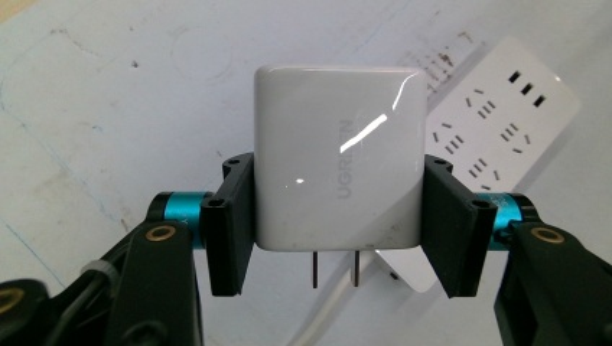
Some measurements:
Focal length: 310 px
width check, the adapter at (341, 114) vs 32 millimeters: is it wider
yes
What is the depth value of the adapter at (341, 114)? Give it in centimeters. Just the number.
8.8
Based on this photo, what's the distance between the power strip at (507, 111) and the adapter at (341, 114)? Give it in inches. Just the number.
8.8
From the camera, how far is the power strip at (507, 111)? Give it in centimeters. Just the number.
24.9
